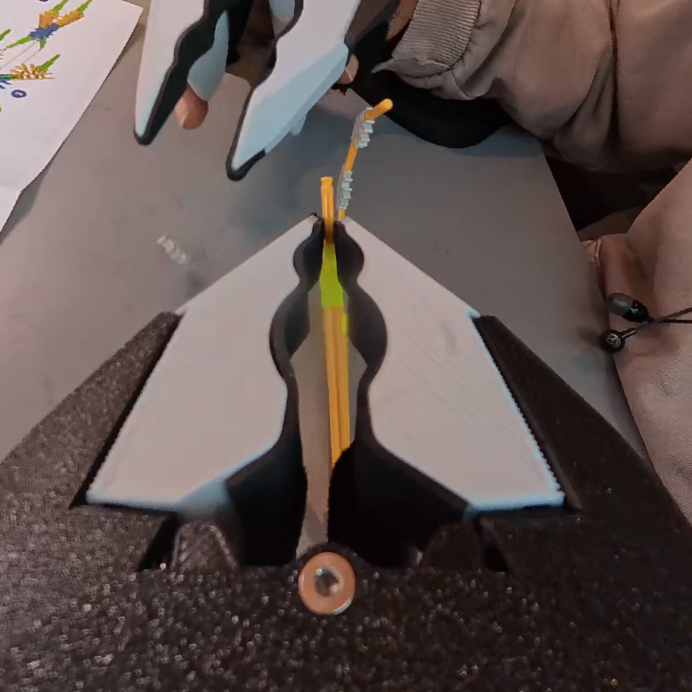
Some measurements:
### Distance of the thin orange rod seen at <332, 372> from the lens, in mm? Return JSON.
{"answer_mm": 156}

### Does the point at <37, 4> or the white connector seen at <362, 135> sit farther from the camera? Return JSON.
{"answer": "point at <37, 4>"}

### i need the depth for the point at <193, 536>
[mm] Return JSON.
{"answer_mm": 63}

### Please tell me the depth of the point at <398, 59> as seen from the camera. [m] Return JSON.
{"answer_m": 0.295}

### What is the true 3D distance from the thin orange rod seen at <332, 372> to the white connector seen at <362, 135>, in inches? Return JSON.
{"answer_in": 3.1}

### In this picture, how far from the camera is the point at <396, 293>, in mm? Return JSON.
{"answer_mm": 103}

